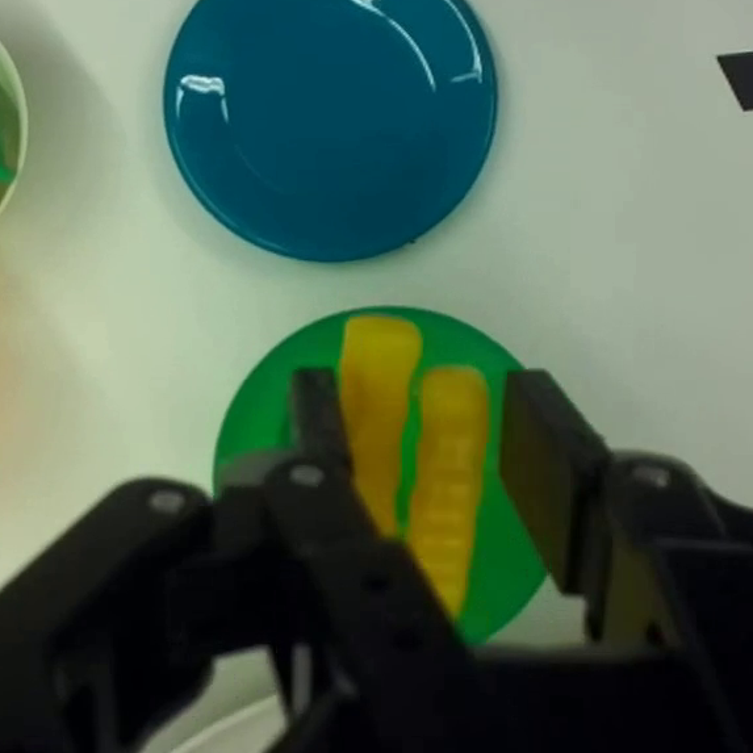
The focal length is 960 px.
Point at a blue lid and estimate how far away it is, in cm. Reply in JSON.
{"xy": [330, 78], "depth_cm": 28.5}
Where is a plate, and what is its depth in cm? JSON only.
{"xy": [505, 577], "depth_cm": 21.0}
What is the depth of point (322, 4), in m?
0.286
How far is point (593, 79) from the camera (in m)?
0.288
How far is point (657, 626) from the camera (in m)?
0.097
